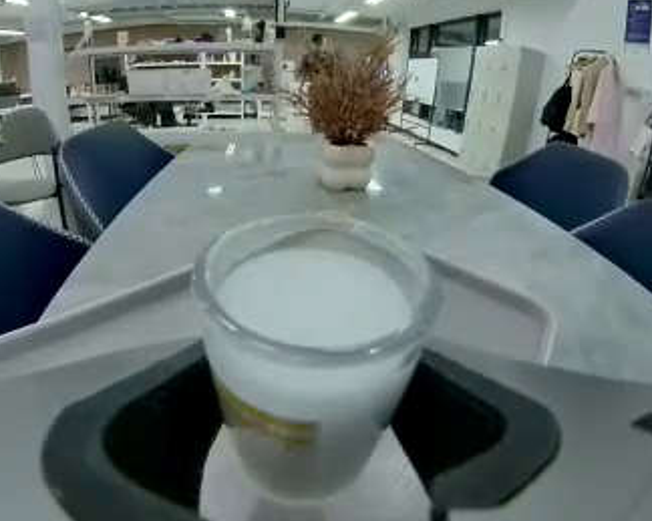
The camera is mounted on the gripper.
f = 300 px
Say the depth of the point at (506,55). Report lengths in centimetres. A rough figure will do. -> I'd estimate 293 centimetres.
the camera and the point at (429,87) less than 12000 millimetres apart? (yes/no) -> Yes
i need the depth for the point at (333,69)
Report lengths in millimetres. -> The point at (333,69) sits about 374 millimetres away.
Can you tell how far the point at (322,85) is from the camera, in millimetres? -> That's 385 millimetres.
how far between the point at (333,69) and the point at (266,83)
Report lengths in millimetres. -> It comes to 2496 millimetres.
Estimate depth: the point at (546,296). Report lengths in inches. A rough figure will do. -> Somewhere near 12 inches.
